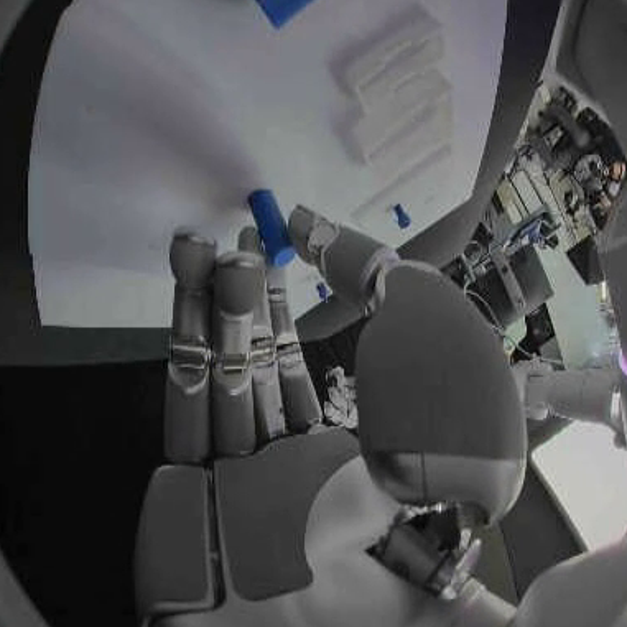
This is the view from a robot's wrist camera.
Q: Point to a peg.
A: (x=267, y=222)
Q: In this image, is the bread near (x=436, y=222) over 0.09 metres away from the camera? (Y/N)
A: No bread in view, so I can't say.
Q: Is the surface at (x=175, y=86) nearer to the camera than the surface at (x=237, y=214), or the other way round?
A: the surface at (x=175, y=86)
